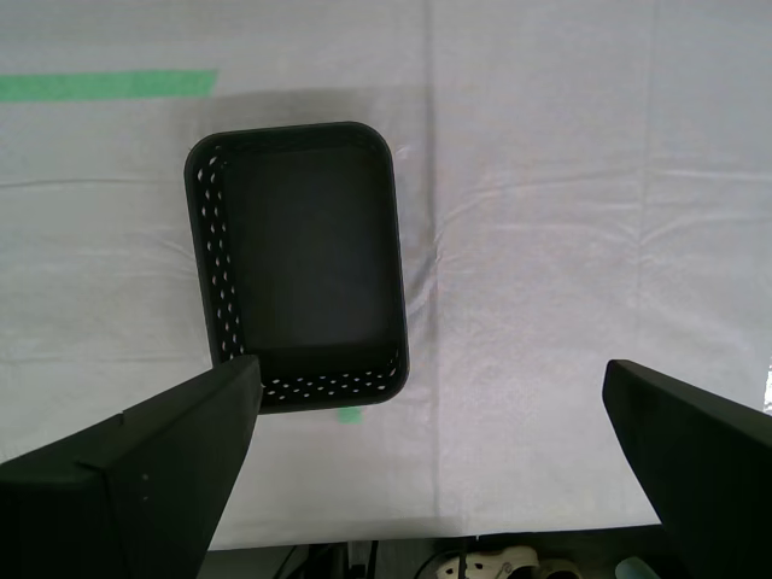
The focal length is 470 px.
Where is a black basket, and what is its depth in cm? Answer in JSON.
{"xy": [293, 204], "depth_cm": 36.4}
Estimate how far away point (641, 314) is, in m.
0.393
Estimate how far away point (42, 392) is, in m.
0.388
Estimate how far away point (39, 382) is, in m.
0.386
